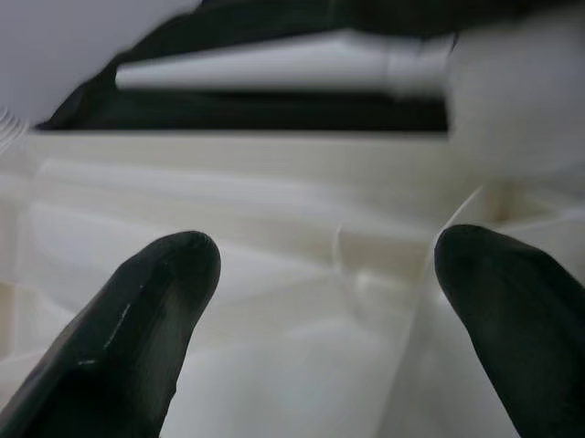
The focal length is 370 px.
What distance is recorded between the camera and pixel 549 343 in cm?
6.2

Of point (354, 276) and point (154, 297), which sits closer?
point (154, 297)

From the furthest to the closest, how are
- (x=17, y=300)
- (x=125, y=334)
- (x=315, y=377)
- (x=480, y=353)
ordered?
(x=17, y=300), (x=315, y=377), (x=480, y=353), (x=125, y=334)

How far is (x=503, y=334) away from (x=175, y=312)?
6.6 cm

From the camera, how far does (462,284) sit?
88 millimetres

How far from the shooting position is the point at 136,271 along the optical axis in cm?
7.1

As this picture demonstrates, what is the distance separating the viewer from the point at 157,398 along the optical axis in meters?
0.07

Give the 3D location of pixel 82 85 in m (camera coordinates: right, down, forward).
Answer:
(-0.258, -0.163, 0.438)

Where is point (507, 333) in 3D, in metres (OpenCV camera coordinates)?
(0.042, 0.022, 0.072)

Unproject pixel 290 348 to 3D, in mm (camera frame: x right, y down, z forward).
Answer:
(-3, 52, 149)

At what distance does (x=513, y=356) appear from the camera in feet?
0.23

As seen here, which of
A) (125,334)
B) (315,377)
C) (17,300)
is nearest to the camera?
(125,334)

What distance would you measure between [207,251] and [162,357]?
31 millimetres

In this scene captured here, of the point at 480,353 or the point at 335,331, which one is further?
the point at 335,331

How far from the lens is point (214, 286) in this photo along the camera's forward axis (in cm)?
10.0

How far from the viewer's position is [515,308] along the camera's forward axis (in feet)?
0.23

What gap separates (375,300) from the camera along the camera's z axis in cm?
14.6

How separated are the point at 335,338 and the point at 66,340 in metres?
0.10

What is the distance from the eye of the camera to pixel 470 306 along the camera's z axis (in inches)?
3.37

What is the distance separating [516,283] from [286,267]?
0.11 meters

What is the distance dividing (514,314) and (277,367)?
99 millimetres

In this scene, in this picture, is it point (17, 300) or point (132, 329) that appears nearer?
point (132, 329)
